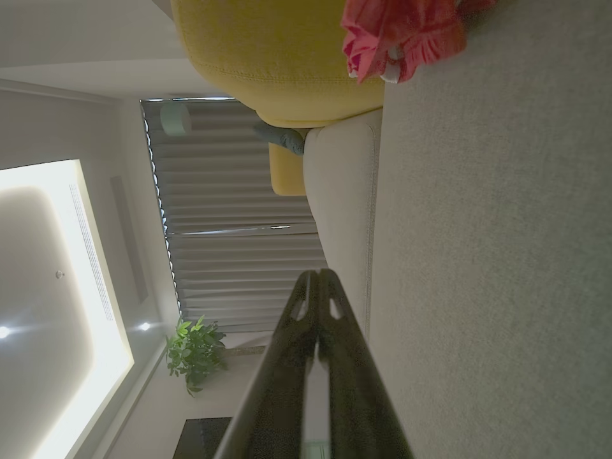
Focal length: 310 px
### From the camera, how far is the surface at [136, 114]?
365.6 centimeters.

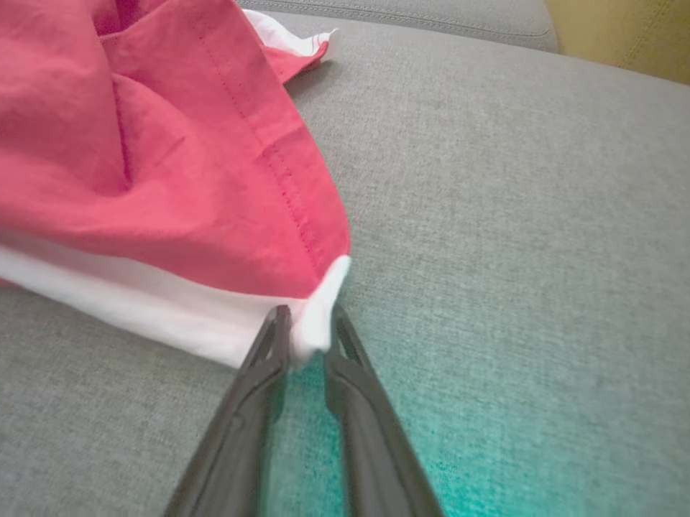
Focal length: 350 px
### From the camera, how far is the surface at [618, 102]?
23.2 centimeters.

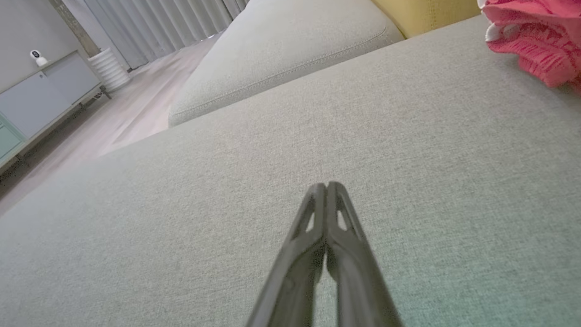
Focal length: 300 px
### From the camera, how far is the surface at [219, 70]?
72.4 centimeters.

